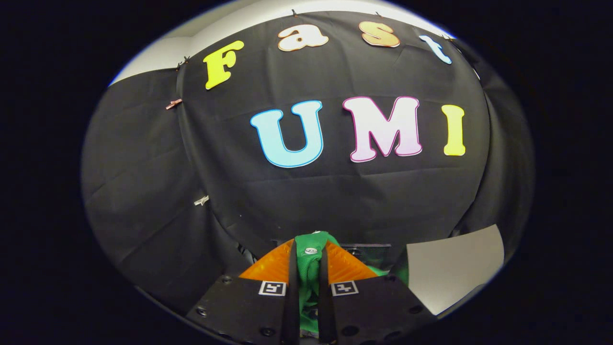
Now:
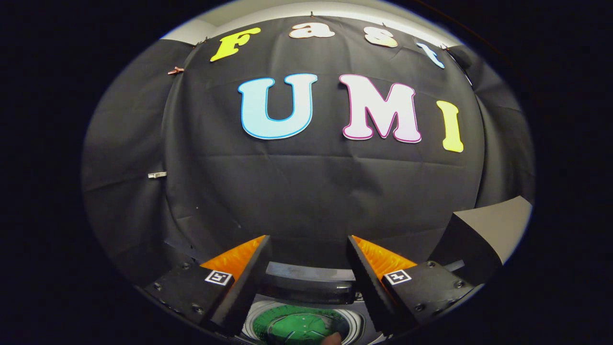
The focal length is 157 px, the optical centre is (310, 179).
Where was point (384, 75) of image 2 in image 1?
[388, 89]
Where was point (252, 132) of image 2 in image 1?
[276, 162]
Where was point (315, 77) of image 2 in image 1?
[320, 104]
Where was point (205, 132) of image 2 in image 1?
[234, 162]
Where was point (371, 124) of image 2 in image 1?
[375, 146]
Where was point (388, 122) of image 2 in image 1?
[390, 141]
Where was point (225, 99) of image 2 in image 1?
[241, 132]
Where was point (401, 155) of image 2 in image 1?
[402, 166]
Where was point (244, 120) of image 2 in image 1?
[266, 153]
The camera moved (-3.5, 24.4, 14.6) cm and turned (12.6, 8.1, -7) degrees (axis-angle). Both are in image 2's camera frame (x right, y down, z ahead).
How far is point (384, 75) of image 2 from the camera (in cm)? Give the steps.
In image 1: (388, 89)
Lens distortion: too large to triangulate
Estimated depth ≈ 47.8 cm
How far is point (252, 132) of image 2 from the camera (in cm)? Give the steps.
In image 1: (276, 162)
Lens distortion: too large to triangulate
Estimated depth ≈ 55.0 cm
